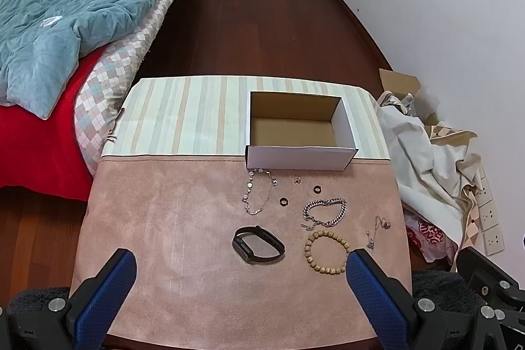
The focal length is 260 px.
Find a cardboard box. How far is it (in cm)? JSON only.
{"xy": [292, 130], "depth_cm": 48.3}
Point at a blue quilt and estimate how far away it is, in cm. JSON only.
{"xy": [35, 65], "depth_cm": 41.0}
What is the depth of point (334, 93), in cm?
54.1
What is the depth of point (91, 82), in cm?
51.8
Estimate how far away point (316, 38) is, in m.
1.418
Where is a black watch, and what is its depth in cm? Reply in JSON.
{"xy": [241, 246], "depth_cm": 36.0}
